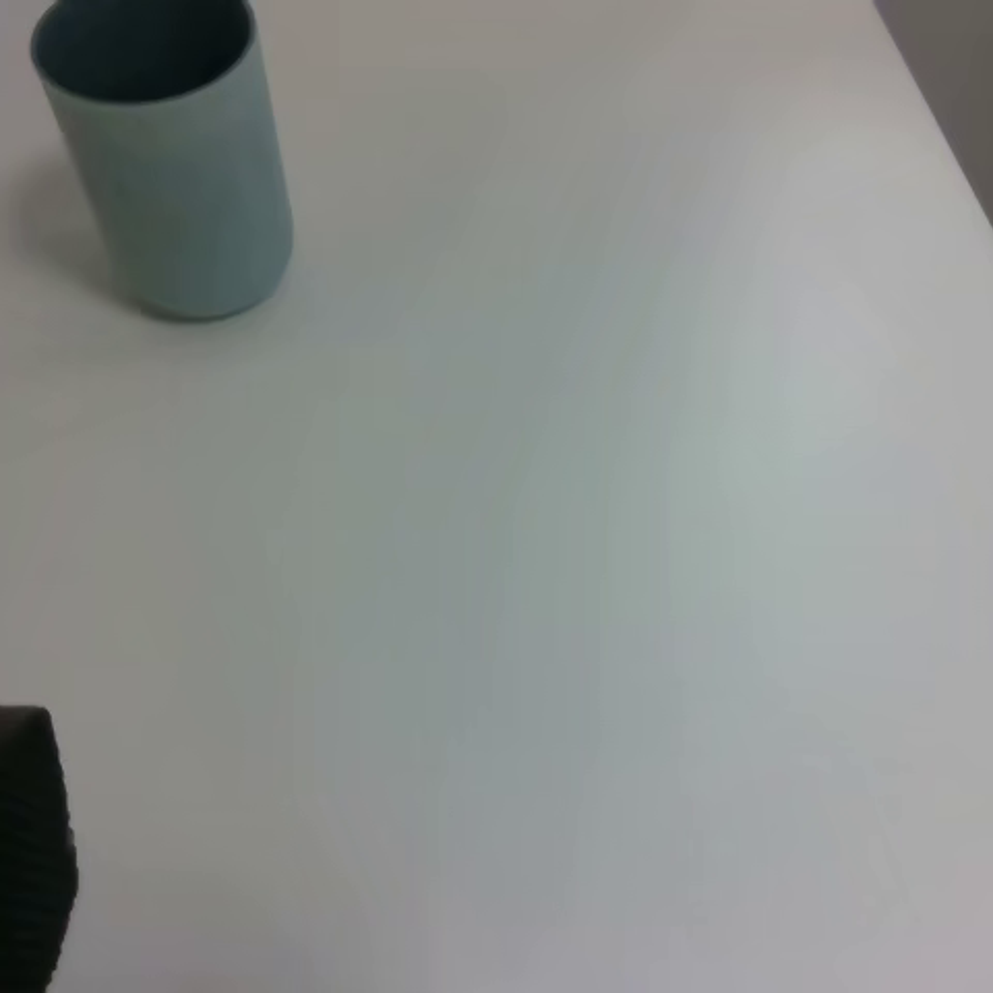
Tell me how much farther the gripper must advance to line up with the teal-blue tumbler. ~317 millimeters
Teleop check: in the wrist view, should I jog up or down to line up with the teal-blue tumbler, and how far? up 19 millimeters
Give the horizontal offset in the image from the fingertips to the teal-blue tumbler. left 111 millimeters
